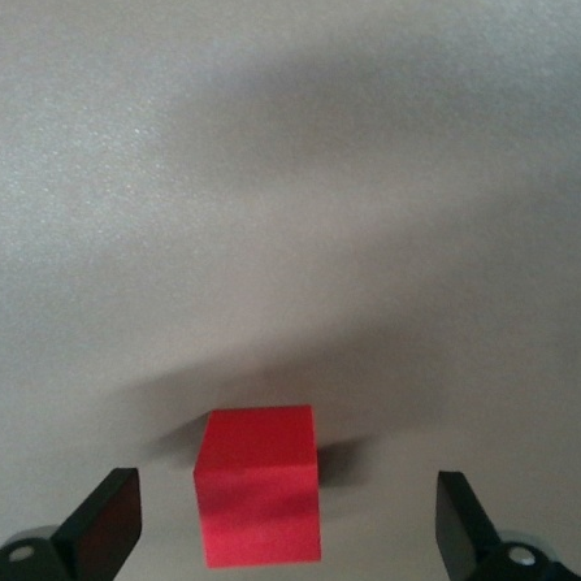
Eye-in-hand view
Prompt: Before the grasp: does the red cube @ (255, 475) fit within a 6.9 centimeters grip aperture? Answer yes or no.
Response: yes

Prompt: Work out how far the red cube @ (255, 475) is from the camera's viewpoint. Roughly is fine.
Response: roughly 14 centimeters

